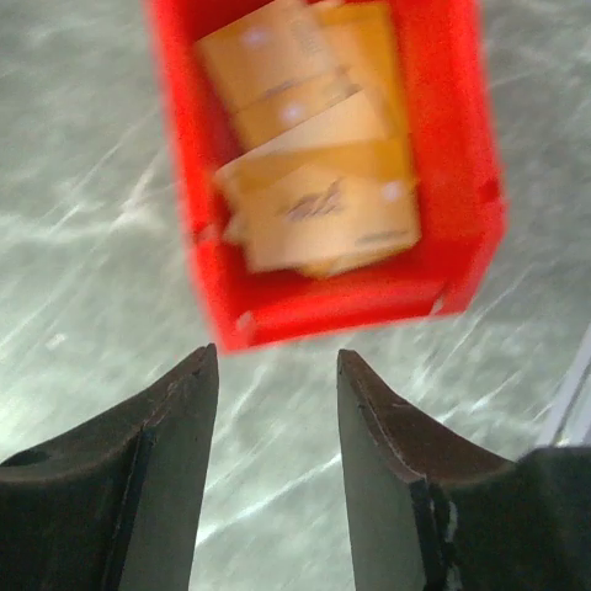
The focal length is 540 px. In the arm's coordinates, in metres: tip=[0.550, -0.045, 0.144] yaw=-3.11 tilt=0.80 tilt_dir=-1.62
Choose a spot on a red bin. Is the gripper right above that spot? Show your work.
Red bin: pixel (265, 307)
Spot straight below the gripper: (267, 320)
Gap right in the image ~ -0.001 m
Gap up in the image ~ 0.006 m
Image right, in the arm's axes = (cos(yaw), sin(yaw)) = (cos(-3.11), sin(-3.11)) = (-1.000, -0.032)
Image up, in the arm's axes = (-sin(yaw), cos(yaw)) = (0.032, -1.000)
Move = gap right * image right + gap up * image up = -0.001 * (-1.000, -0.032) + 0.006 * (0.032, -1.000) = (0.001, -0.006) m
Target = tip + move = (0.550, -0.045) + (0.001, -0.006) = (0.551, -0.051) m
Distance to move = sqrt(0.001**2 + (-0.006)**2) = 0.006 m
Lined up (within 0.02 m)? 0.006 < 0.02, so yes
